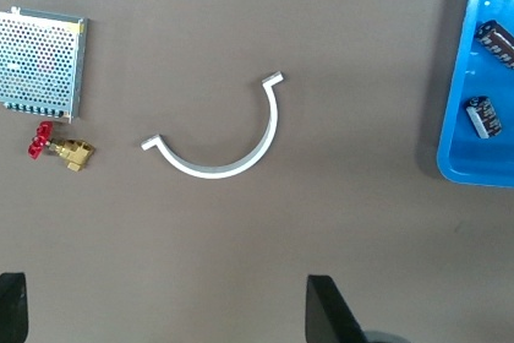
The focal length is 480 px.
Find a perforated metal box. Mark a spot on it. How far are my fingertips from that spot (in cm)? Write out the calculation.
Where the fingertips would meet: at (166, 301), depth ≈ 16.4 cm
Perforated metal box: at (40, 45), depth ≈ 57.1 cm
Forward = object depth - fingertip depth = 57.1 - 16.4 = 40.7 cm
Right of the fingertips ≈ -17.7 cm
Down from the fingertips ≈ -15.3 cm
Straight-line distance = sqrt(forward^2 + right^2 + down^2) = sqrt(40.7^2 + (-17.7)^2 + (-15.3)^2) = 46.9 cm
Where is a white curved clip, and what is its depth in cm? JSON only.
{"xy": [214, 172], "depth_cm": 61.8}
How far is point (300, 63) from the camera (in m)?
0.599
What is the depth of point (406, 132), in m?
0.615
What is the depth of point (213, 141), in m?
0.628
